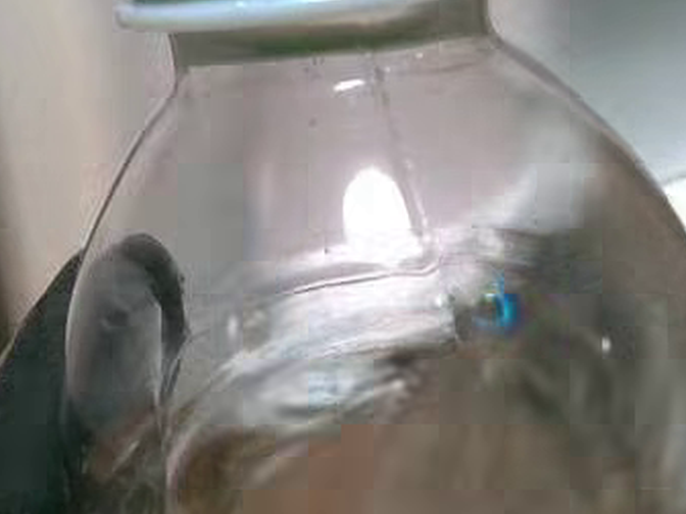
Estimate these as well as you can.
Say the depth of the surface at (35, 60). Report lengths in cm.
21.9
Please verify whether the lens is less than 4 centimetres from the surface at (250, 13). Return a boolean.
false
distance from camera to the surface at (7, 357) in cm?
7.2
